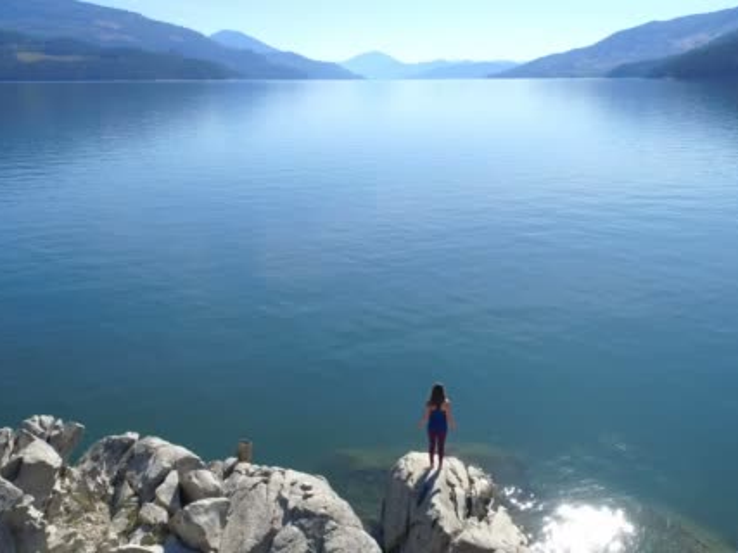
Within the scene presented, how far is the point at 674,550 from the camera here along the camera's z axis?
86.4ft

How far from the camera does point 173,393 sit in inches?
1424

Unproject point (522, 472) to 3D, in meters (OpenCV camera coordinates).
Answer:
(7.02, 9.03, 31.04)

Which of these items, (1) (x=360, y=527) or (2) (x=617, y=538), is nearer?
(1) (x=360, y=527)

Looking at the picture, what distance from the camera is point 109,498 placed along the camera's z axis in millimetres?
24866

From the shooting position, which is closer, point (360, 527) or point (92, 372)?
point (360, 527)

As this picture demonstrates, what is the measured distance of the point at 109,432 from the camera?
32.6 meters

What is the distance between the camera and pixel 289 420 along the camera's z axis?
34.6 meters

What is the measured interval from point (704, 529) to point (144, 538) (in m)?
21.8

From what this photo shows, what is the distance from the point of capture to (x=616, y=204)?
8090cm

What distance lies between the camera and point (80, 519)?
23130 millimetres

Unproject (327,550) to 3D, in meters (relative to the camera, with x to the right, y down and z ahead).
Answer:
(-1.32, 8.59, 20.70)

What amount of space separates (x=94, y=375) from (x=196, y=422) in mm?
8246

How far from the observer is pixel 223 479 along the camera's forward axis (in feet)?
85.9

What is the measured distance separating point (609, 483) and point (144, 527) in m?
20.0

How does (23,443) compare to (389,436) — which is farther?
(389,436)

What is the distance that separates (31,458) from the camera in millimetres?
23170

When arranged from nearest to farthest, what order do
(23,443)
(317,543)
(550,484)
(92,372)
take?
(317,543), (23,443), (550,484), (92,372)

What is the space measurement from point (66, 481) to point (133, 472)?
2496mm

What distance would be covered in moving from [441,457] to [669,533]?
9904 millimetres

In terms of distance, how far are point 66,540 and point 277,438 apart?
13.0 meters

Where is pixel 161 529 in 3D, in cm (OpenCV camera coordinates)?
(-717, 875, 2241)

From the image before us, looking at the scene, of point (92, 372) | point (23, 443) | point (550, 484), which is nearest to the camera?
point (23, 443)
